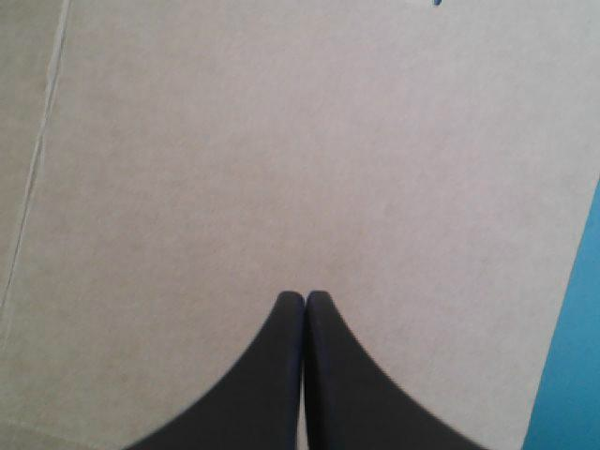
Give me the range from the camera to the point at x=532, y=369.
9.5 in.
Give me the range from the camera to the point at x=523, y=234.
9.5 in.
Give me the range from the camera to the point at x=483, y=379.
9.6 in.
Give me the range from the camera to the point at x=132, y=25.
9.6 in.
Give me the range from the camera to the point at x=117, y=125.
9.7 in.
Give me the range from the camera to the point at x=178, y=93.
9.6 in.
